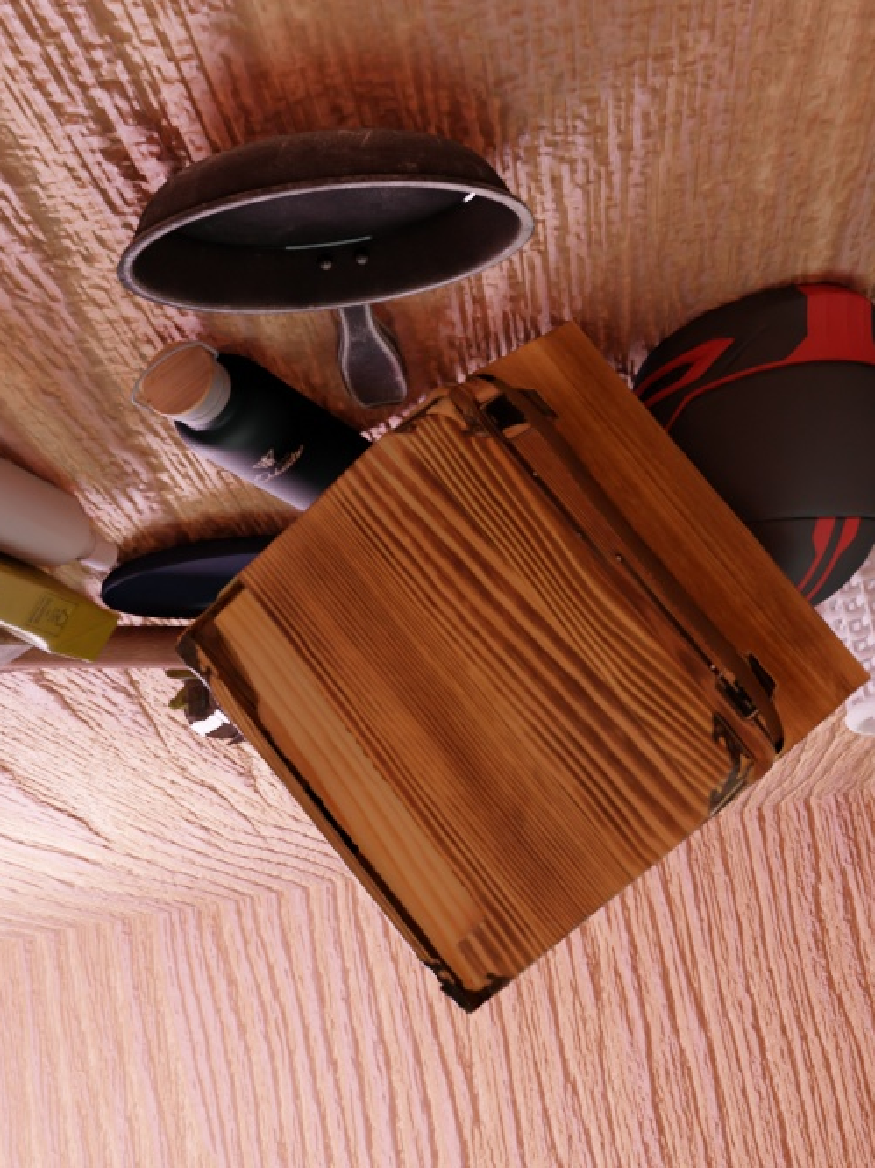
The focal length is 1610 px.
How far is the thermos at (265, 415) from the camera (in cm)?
94.2
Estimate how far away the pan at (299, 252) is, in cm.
81.4
